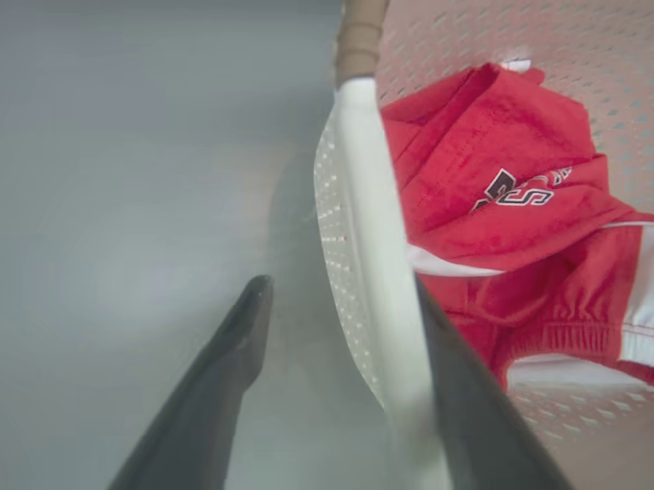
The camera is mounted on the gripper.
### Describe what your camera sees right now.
I see a pale, perforated basket with red and white clothing inside it, standing on a plain grey surface. The basket's rim runs down through the view, with a brownish section near the top. Two dark, blurry gripper fingers reach in from the bottom, one on each side of the rim.

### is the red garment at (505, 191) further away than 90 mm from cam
yes

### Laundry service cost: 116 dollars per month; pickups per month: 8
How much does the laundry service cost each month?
The laundry service costs 116 dollars per month.

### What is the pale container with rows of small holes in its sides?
It looks like a plastic laundry basket.

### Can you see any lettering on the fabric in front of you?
Yes, there is some dark lettering with white outlines on the fabric.

